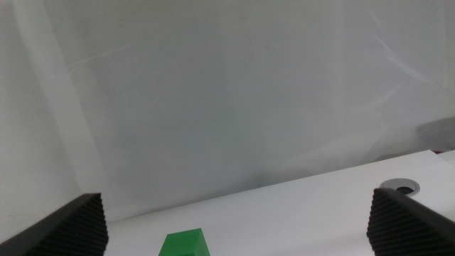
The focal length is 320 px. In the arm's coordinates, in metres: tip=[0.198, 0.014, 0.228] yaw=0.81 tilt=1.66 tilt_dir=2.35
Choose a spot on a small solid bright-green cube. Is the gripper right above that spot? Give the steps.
Small solid bright-green cube: at (183, 244)
Spot straight below the gripper: below the picture
Error right in the picture ≈ -0.105 m
Error up in the picture ≈ 0.254 m
Picture right, in the arm's axes = (cos(yaw), sin(yaw)) = (cos(0.81), sin(0.81)) = (0.689, 0.724)
Picture up, in the arm's axes = (-sin(yaw), cos(yaw)) = (-0.724, 0.689)
Move = error right * picture right + error up * picture up = -0.105 * (0.689, 0.724) + 0.254 * (-0.724, 0.689) = (-0.256, 0.099) m
New position = tip + move = (0.198, 0.014) + (-0.256, 0.099) = (-0.058, 0.113) m
Length of the move = sqrt((-0.256)^2 + 0.099^2) = 0.274 m
Lined up (within 0.02 m)? 0.274 >= 0.02, so no
